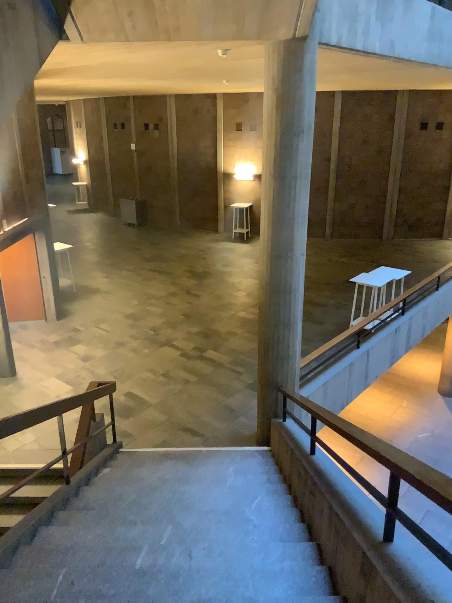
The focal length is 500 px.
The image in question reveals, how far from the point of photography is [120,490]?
14.7 ft

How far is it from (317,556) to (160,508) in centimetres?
143

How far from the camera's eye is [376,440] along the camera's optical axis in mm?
2227

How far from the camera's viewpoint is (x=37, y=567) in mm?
2910

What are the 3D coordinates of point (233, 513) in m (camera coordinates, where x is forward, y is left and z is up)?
(3.83, -0.06, -1.68)

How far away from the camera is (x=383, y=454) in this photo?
2062 millimetres

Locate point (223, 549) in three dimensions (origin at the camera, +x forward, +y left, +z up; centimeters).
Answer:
(312, 1, -159)

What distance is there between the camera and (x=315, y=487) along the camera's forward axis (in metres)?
3.37

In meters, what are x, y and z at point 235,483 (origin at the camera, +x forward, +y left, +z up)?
(4.75, -0.10, -1.79)

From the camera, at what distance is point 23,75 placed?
12.8 feet

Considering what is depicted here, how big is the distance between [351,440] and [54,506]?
102 inches

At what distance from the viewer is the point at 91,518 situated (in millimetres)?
3758

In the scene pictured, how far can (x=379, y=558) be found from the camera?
2031 millimetres

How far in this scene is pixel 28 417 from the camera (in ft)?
11.4
